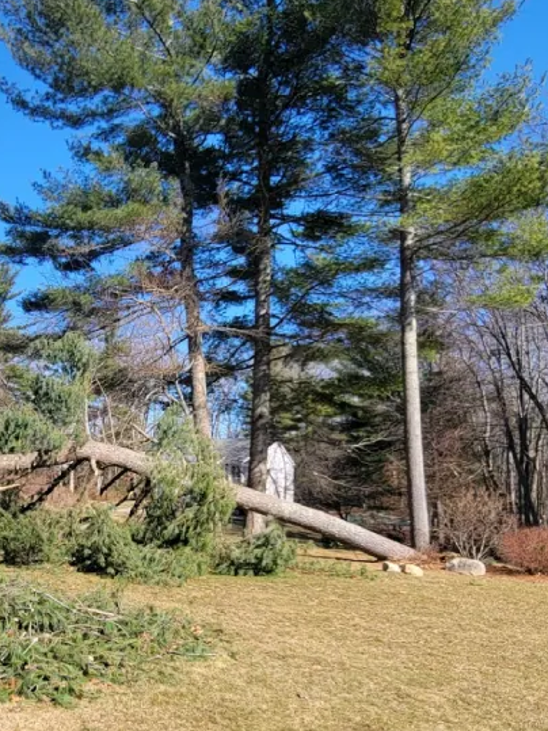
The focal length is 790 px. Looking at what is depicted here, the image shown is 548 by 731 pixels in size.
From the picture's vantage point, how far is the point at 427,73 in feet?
48.2

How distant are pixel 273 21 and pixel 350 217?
440cm

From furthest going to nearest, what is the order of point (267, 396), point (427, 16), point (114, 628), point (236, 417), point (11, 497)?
1. point (236, 417)
2. point (267, 396)
3. point (427, 16)
4. point (11, 497)
5. point (114, 628)

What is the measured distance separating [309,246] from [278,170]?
2.13m

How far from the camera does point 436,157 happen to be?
14826 millimetres

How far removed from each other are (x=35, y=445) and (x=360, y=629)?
5.93m

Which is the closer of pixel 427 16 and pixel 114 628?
pixel 114 628

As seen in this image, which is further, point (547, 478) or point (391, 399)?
point (547, 478)

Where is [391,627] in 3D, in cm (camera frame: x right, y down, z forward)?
(122, 282, 851)

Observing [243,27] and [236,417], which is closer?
[243,27]

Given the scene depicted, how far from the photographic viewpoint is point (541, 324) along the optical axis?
995 inches

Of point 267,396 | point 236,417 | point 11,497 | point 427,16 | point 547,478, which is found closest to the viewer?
point 11,497

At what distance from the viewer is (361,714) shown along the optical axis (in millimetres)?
5270

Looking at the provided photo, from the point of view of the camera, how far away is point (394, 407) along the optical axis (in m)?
21.6

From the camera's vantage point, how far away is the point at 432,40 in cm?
1497

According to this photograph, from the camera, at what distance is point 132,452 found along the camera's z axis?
1302cm

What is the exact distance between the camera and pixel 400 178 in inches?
622

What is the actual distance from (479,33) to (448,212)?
312 cm

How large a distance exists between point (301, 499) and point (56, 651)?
16.5 m

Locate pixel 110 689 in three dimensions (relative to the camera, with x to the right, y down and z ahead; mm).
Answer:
(-1214, 2390, 5575)

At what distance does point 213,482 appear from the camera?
467 inches

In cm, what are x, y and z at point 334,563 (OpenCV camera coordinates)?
(100, 348, 1382)

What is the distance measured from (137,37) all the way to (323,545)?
1155 cm
